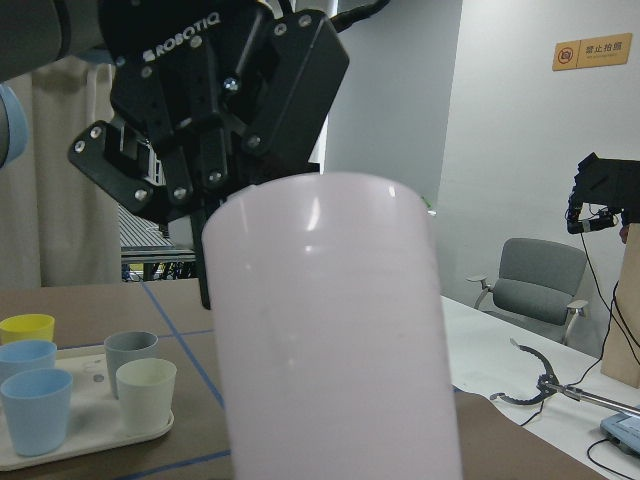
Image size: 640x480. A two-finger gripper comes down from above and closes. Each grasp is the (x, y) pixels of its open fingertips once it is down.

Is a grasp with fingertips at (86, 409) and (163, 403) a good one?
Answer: No

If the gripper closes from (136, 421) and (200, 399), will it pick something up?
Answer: No

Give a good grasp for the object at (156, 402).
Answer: [[109, 394], [180, 388]]

